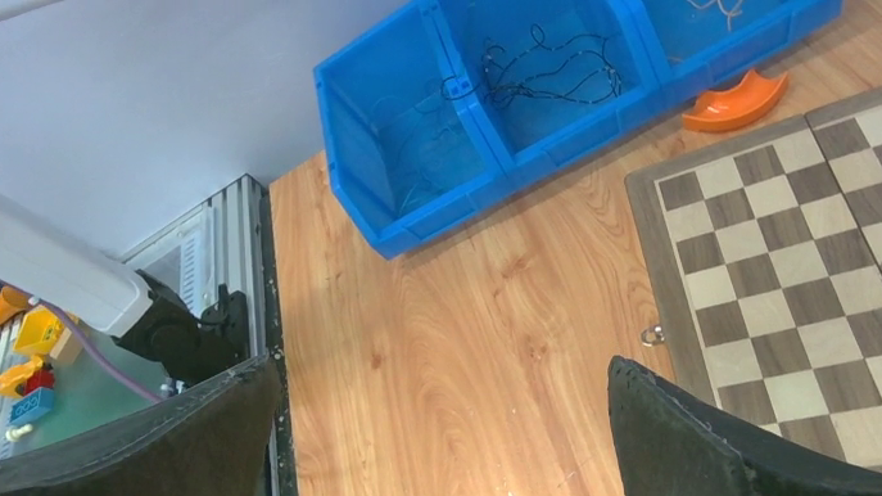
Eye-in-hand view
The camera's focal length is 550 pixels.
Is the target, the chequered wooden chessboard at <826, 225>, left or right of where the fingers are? I'm going with right.
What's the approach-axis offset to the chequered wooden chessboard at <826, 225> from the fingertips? 8.4 inches ahead.
